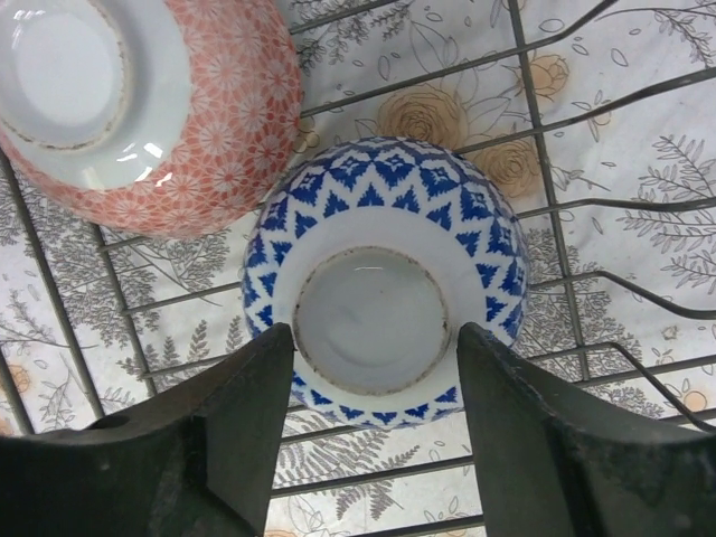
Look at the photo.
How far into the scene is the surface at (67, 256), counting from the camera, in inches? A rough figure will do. About 10 inches.
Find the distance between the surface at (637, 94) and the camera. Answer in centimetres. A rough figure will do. 20 centimetres or so.
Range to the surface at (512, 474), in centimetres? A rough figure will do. 9 centimetres, roughly.
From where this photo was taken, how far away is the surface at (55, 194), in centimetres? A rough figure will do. Looks like 17 centimetres.
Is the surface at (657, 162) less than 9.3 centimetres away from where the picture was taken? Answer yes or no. no
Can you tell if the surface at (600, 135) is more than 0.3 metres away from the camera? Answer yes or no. no
